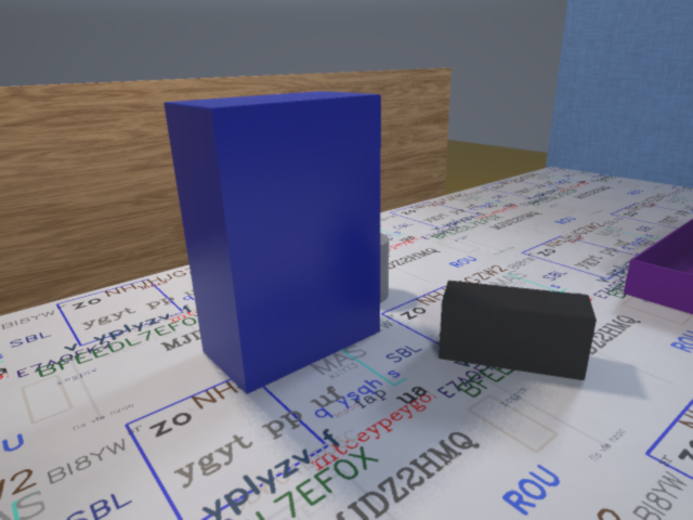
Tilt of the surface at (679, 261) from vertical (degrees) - 89°
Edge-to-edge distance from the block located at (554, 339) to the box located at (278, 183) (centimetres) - 5.5 cm
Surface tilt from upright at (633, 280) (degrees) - 0°
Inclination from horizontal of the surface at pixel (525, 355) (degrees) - 90°
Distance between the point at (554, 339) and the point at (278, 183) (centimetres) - 22.7 cm
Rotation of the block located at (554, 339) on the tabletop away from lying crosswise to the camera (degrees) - 18°
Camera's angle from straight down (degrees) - 68°
